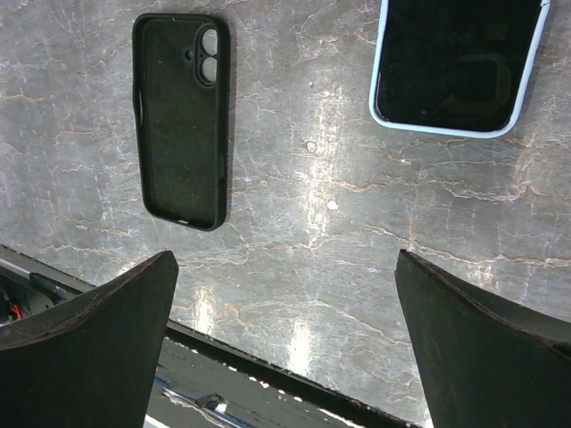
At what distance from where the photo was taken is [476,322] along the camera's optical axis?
0.085m

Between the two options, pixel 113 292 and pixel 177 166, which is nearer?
pixel 113 292

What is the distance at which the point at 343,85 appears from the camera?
23.1 centimetres

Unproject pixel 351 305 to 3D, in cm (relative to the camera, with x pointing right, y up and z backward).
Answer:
(4.7, -6.5, -27.3)

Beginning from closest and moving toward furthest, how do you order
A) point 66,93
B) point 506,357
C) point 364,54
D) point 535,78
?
point 506,357
point 535,78
point 364,54
point 66,93

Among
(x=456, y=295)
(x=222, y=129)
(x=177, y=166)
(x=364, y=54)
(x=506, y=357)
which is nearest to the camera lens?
(x=506, y=357)

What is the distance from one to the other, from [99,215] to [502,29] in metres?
0.347

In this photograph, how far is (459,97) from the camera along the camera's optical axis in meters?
0.196

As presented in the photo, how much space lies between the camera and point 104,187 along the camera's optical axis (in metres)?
0.351

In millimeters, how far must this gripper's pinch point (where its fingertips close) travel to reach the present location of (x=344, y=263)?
125

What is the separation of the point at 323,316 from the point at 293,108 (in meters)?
0.152

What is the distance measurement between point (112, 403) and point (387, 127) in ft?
0.600

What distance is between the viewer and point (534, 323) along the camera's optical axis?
0.078 metres

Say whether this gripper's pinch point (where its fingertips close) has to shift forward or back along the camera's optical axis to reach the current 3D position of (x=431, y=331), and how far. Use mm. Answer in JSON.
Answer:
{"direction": "back", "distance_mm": 37}

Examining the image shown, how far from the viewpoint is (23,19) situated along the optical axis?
33.3 cm

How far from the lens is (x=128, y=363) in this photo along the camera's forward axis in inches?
4.14

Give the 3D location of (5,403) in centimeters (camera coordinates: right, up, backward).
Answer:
(-4.5, -3.0, -6.1)

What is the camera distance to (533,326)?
0.076 meters

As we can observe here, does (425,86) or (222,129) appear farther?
(222,129)

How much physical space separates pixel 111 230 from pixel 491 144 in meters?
0.321

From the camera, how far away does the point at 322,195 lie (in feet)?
0.847

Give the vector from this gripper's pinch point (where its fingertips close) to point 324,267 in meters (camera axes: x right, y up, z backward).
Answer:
(0.028, -0.020, -0.125)

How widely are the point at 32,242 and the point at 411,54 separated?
43.3cm

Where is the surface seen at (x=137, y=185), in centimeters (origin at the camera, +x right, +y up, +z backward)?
(-12.7, 2.4, -33.1)

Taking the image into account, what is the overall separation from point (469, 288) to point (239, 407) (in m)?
0.313

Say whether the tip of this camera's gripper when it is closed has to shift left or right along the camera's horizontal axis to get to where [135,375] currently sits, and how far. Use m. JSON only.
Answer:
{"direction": "left", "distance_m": 0.043}

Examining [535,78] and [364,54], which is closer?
[535,78]
